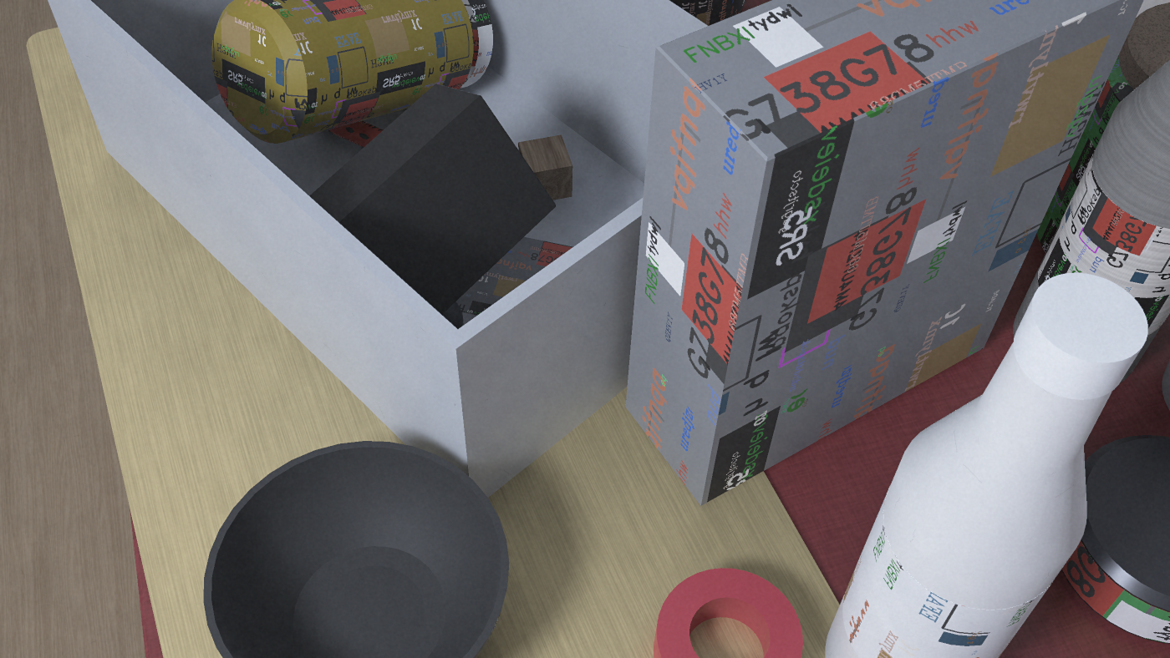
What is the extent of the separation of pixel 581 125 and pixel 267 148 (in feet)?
0.555

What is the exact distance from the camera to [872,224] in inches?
17.98

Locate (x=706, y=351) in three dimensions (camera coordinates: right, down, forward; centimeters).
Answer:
(4.7, 0.9, 48.6)

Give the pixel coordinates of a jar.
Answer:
(342, 59)

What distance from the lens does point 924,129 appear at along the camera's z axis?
1.404 ft

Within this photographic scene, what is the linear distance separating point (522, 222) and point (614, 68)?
114mm

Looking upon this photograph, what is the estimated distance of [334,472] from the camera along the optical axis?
52.8 centimetres

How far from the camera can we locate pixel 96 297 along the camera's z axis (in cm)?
62.3

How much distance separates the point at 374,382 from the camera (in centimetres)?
55.8

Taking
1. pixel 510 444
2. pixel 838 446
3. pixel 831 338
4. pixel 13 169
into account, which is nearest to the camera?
pixel 831 338

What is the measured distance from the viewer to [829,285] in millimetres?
473

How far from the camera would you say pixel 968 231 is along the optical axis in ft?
1.665

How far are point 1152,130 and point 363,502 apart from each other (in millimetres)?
352

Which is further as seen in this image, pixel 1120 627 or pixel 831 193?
pixel 1120 627

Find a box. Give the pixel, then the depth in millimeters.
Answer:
(842, 209), 436 millimeters

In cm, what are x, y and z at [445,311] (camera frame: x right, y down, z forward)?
(-6.4, -0.8, 58.1)

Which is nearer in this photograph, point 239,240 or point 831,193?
point 831,193

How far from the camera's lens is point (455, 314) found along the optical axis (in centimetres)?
58.5

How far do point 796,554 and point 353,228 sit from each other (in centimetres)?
23.4
